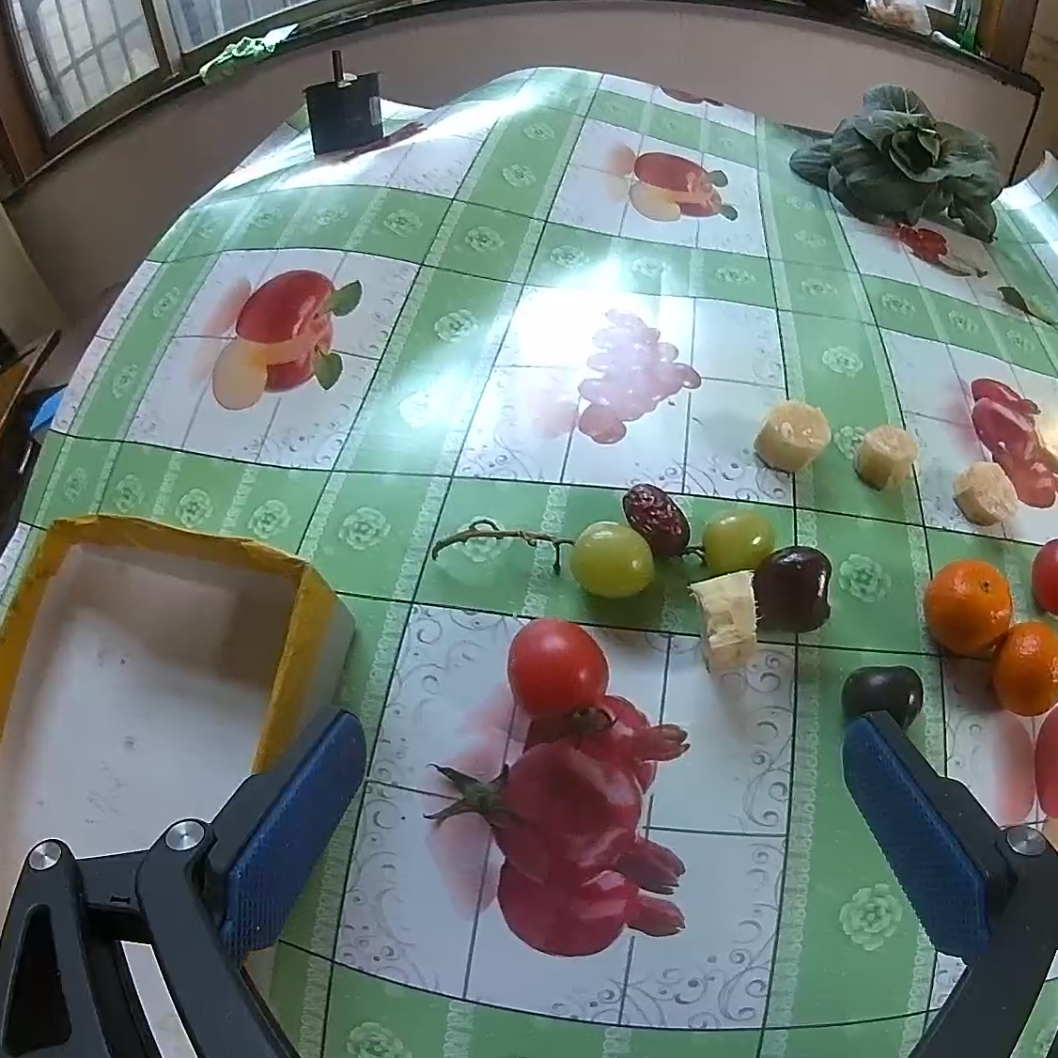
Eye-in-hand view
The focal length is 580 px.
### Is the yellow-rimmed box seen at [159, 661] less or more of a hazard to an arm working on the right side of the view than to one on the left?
less

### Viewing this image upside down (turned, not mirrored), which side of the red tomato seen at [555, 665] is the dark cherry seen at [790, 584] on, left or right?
left

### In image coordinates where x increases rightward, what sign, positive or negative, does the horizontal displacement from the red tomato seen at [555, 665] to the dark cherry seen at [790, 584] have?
positive

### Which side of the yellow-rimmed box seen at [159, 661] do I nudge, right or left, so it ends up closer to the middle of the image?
left

